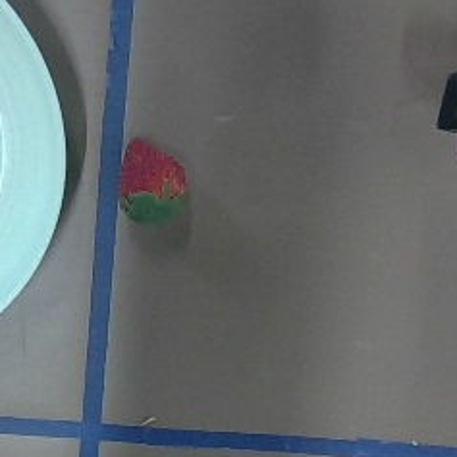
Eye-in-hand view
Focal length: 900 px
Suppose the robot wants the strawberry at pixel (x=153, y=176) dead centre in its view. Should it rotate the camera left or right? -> left
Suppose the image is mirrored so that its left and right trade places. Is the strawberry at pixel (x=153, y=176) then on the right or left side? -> right
